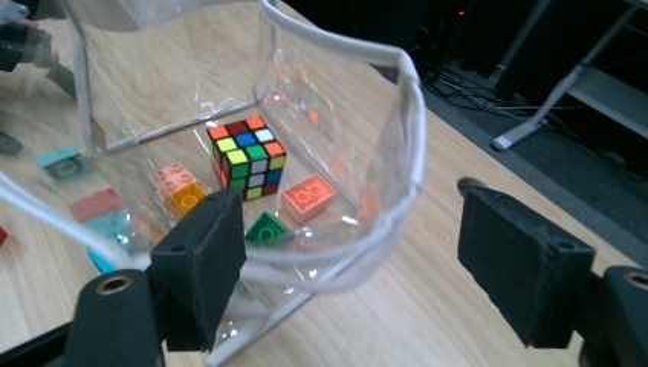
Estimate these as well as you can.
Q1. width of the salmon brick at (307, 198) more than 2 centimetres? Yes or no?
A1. yes

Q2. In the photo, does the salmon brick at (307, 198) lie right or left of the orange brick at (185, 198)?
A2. right

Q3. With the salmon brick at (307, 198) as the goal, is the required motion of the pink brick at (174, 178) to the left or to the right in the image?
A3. right

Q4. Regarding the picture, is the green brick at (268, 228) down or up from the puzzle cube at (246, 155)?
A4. down

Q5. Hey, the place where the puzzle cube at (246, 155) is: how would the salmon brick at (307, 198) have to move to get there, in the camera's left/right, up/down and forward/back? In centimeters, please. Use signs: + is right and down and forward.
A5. [-5.3, -4.0, -3.2]

